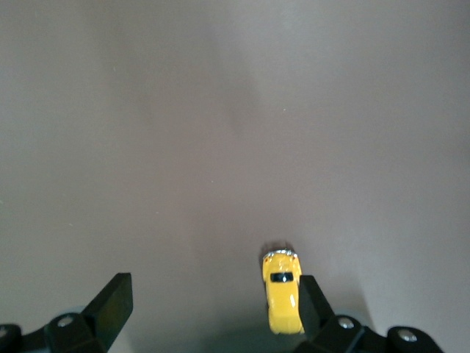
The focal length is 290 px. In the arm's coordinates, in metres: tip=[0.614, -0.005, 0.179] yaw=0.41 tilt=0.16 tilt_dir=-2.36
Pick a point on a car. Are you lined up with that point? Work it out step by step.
Car: pixel (283, 292)
Going straight down, the gripper lands at: (248, 201)
Error right in the image ≈ 0.042 m
Error up in the image ≈ -0.099 m
Image right, in the arm's axes = (cos(yaw), sin(yaw)) = (cos(0.41), sin(0.41)) = (0.917, 0.399)
Image up, in the arm's axes = (-sin(yaw), cos(yaw)) = (-0.399, 0.917)
Move = error right × image right + error up × image up = 0.042 × (0.917, 0.399) + (-0.099) × (-0.399, 0.917) = (0.078, -0.074) m
Target = tip + move = (0.614, -0.005) + (0.078, -0.074) = (0.692, -0.079) m
Length of the move = √(0.078² + (-0.074)²) = 0.108 m
Lined up (within 0.02 m)? 0.108 ≥ 0.02, so no
